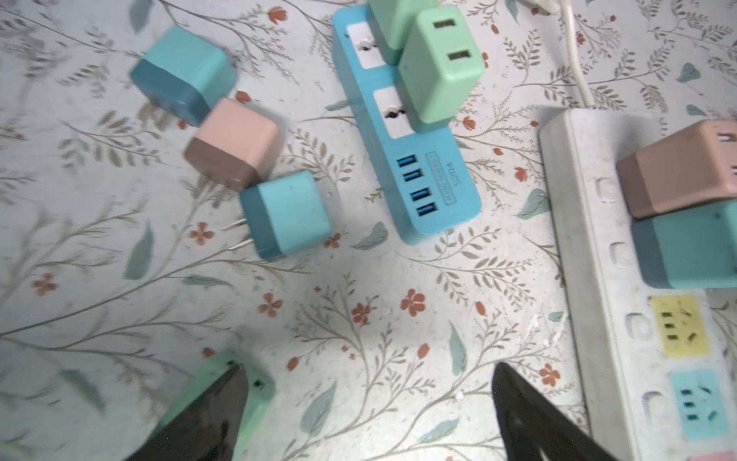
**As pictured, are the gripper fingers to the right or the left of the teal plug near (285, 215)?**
Right.

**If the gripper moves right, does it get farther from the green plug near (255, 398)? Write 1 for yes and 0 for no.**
1

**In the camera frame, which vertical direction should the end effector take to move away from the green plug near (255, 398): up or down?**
Up.

